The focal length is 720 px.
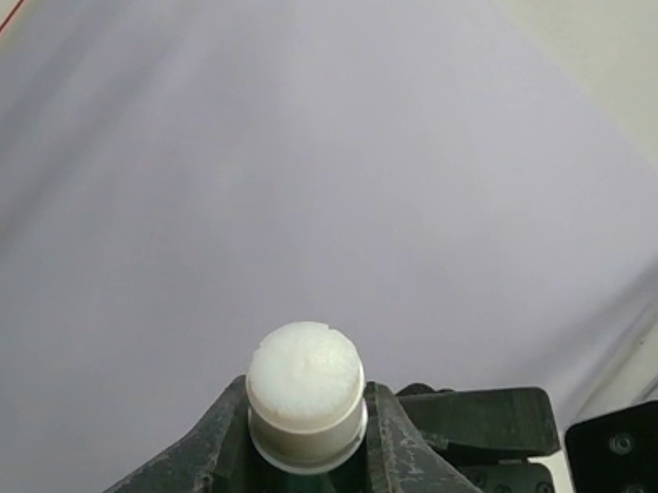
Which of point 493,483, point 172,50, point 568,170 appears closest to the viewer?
point 493,483

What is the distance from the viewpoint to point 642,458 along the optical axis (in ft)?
0.789

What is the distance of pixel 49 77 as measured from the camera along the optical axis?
0.771m

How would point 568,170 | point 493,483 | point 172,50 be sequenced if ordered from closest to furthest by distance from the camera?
1. point 493,483
2. point 172,50
3. point 568,170

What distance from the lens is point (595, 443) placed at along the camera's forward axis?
25.2 cm

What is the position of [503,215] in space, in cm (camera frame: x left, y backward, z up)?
(-20.5, -84.0, 3.5)

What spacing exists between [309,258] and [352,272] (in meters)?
0.052

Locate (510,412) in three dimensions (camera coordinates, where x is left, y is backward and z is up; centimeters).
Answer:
(-5.8, -22.3, -5.3)

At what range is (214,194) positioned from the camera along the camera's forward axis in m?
0.799

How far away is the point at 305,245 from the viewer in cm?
81.6

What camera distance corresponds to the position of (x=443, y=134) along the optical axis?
0.822 meters

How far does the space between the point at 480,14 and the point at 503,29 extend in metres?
0.031

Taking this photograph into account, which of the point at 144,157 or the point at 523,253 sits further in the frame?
the point at 523,253

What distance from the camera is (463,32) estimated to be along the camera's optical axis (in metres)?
0.815

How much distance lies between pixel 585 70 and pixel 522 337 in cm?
32.9

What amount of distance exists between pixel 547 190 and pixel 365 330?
0.880 ft

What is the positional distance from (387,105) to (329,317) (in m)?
0.246

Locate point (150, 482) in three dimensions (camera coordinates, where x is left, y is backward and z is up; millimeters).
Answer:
(23, -89, -30)

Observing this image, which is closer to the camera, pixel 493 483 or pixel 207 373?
pixel 493 483

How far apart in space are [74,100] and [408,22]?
368 millimetres

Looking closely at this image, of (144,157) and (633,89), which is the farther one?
(633,89)

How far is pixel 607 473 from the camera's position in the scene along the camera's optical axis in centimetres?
24.6

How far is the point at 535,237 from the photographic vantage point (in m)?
0.846
